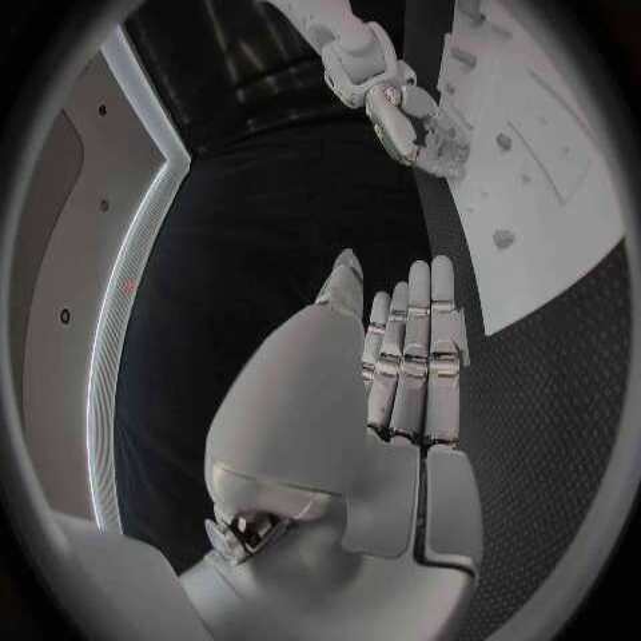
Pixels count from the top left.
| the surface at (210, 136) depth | 1.314 m |
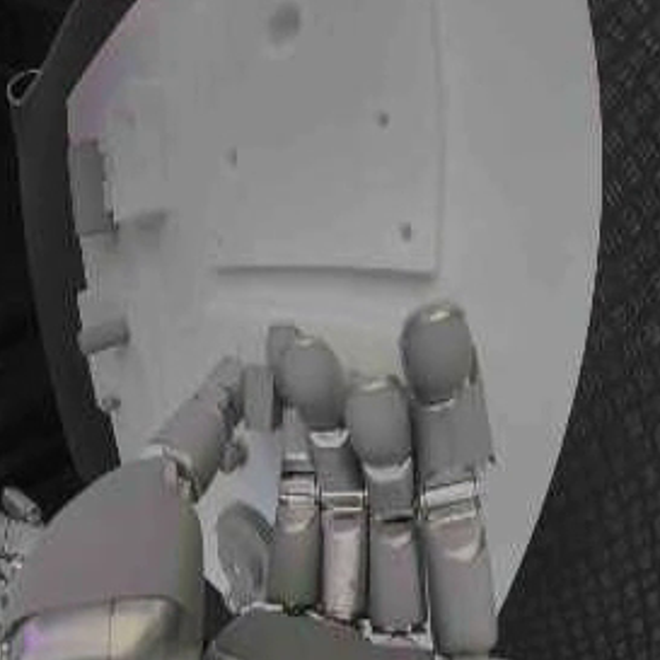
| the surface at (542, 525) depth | 0.105 m |
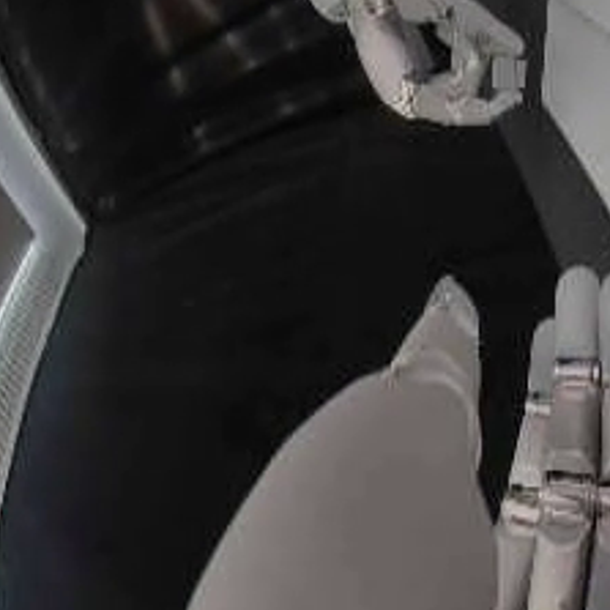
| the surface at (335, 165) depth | 1.395 m |
